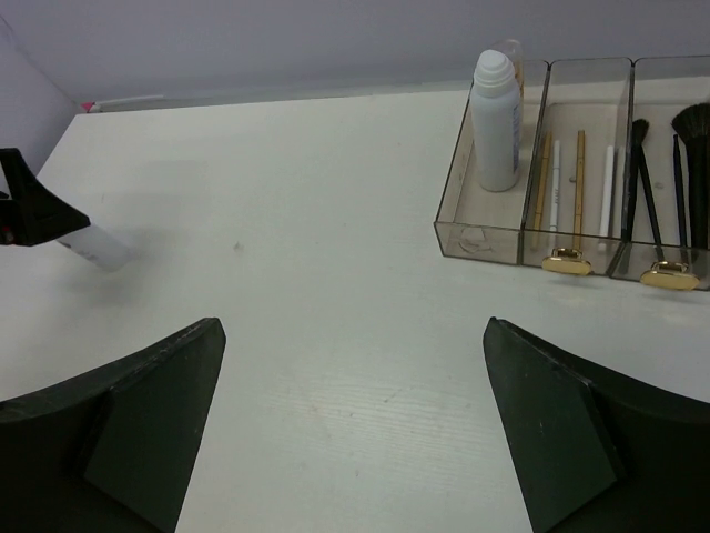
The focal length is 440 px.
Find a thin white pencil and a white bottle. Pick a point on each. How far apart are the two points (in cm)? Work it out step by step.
Thin white pencil: at (605, 222), depth ≈ 42.5 cm
White bottle: at (494, 99), depth ≈ 37.7 cm
Difference in the image plane ≈ 16.1 cm
Depth difference = 42.5 - 37.7 = 4.8 cm
Straight-line distance = sqrt(difference in the image plane^2 + depth difference^2) = sqrt(16.1^2 + 4.8^2) = 16.8 cm
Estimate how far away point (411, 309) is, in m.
0.447
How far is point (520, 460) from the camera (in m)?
0.115
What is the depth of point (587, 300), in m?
0.402
